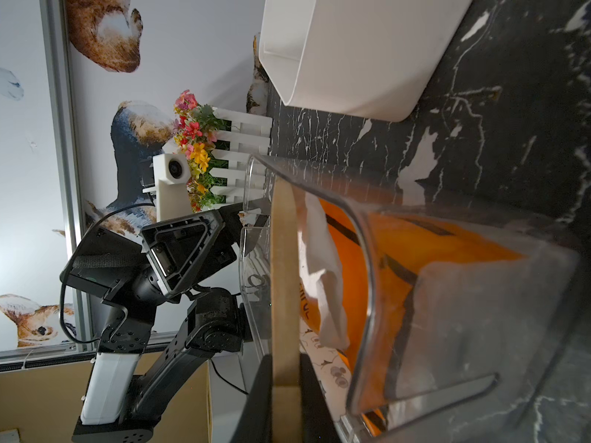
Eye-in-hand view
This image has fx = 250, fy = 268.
the spot at x=13, y=116 z distance from camera: 48.3 centimeters
depth reading for the spot at x=553, y=384: 11.1 centimeters
depth to the spot at x=193, y=277: 25.3 centimeters
